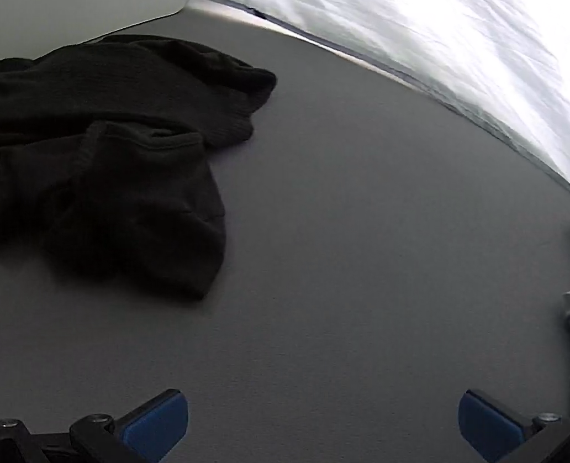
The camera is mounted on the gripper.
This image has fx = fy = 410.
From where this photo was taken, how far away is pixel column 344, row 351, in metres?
0.222 metres
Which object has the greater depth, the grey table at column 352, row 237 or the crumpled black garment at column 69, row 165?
The grey table
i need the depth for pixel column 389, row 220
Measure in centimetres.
30.7 centimetres
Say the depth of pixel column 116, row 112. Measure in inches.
9.7 inches
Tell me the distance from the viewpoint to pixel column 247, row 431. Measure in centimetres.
18.1 centimetres
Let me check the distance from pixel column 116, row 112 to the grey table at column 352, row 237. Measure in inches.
7.1 inches
